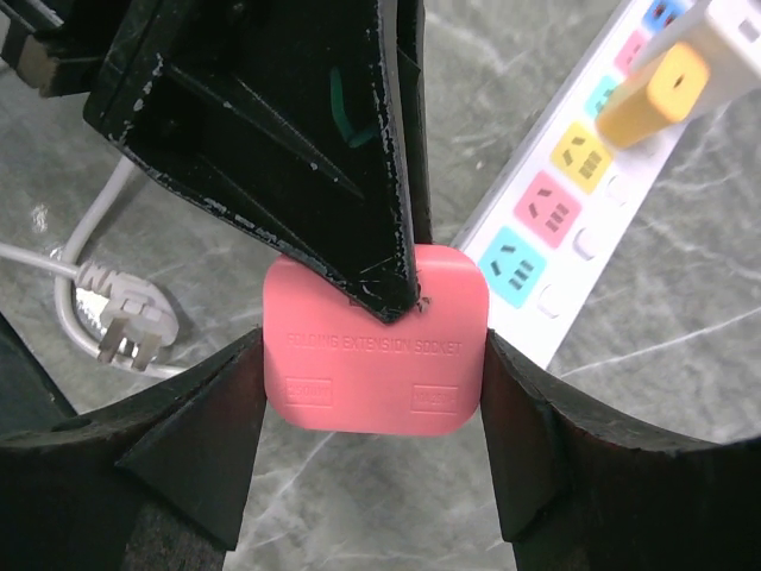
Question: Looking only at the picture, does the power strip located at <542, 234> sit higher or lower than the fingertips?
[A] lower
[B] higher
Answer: B

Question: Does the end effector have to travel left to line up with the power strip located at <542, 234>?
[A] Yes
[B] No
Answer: B

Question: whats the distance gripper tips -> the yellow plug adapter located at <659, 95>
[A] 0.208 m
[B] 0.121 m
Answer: A

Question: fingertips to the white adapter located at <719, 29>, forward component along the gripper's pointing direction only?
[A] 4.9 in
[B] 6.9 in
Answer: B

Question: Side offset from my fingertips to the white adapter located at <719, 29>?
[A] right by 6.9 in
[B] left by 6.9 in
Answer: A

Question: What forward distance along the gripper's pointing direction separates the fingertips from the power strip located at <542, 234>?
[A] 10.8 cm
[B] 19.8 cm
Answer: A

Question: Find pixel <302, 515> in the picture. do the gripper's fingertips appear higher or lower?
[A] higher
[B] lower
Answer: A

